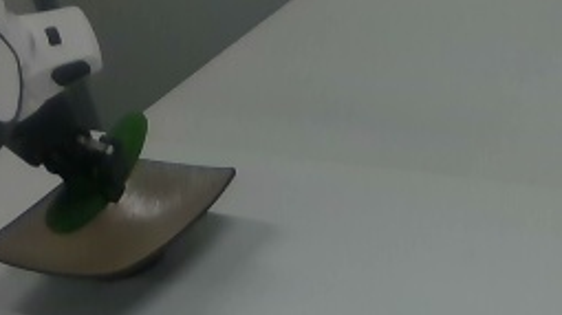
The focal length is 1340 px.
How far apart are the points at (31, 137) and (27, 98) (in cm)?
5.5
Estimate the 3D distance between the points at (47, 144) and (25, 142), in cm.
2.0
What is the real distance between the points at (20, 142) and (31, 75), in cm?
8.5
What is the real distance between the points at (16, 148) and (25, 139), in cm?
2.2
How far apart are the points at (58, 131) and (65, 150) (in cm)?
4.3
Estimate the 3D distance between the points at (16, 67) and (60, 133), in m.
0.14
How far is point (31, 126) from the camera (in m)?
1.18
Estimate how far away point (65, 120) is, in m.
1.21
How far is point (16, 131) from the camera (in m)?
1.18
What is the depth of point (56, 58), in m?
1.14
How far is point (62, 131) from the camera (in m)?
1.21
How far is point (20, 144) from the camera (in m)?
1.20
